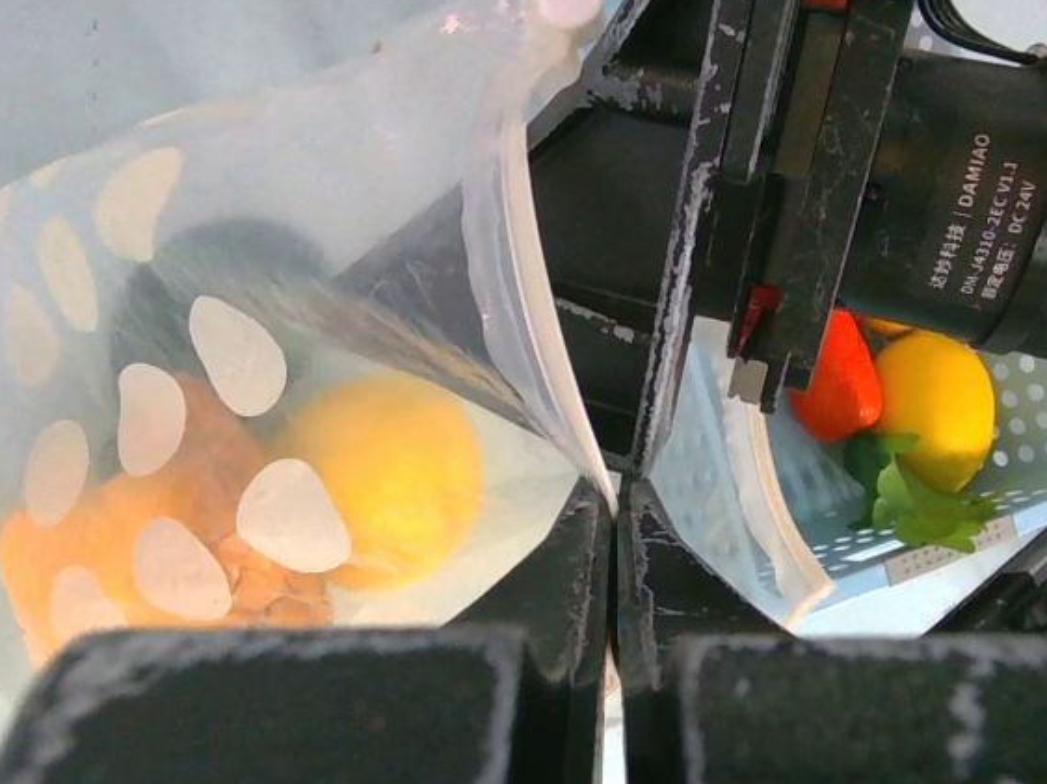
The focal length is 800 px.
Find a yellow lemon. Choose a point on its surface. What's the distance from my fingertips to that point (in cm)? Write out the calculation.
Where the fingertips would meet: at (618, 493), depth ≈ 14.9 cm
Yellow lemon: at (936, 381), depth ≈ 39.7 cm
Ahead = object depth − fingertip depth = 39.7 − 14.9 = 24.8 cm
Right of the fingertips ≈ 15.5 cm
Down from the fingertips ≈ -2.4 cm
Distance = √(ahead² + right² + down²) = √(24.8² + 15.5² + (-2.4)²) = 29.3 cm
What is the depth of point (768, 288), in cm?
15.1
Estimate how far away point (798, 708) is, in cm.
3.2
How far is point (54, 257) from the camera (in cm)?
28.1
